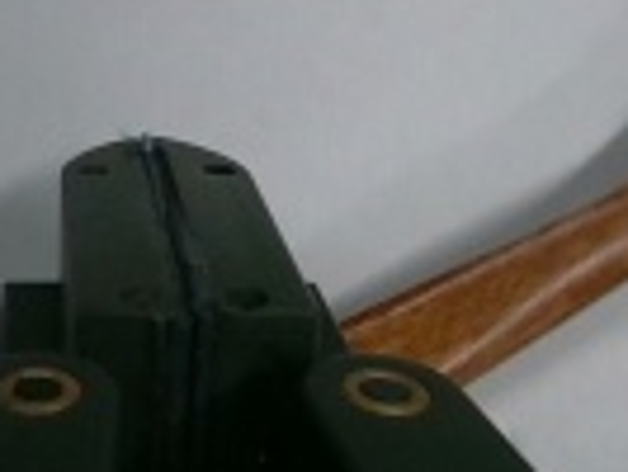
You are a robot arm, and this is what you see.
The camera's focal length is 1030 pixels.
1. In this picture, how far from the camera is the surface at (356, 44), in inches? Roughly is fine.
5 in
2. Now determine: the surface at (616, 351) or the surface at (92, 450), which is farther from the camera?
the surface at (616, 351)
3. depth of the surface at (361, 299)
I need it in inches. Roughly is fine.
5 in
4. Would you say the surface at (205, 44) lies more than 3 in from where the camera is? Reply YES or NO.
YES
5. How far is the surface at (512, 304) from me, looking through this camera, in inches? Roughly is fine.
5 in
